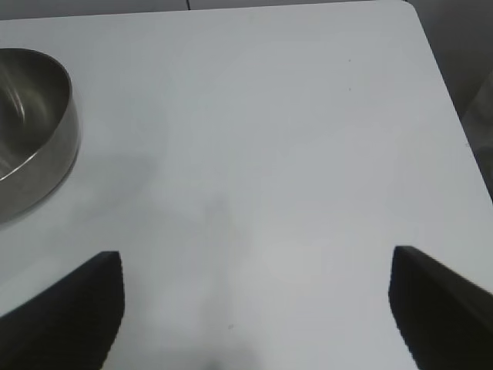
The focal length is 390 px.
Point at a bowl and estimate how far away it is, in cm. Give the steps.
Location: (38, 117)
Endpoints: (39, 52), (39, 200)
Size in the image = 200 − 52 = 148 px
Physical size ≈ 15.5 cm
Distance = focal length × physical size / size in the image = 390 × 15.5 / 148 = 40.8 cm
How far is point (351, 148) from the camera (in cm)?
42.2
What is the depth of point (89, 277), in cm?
10.0
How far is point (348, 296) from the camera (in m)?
0.322
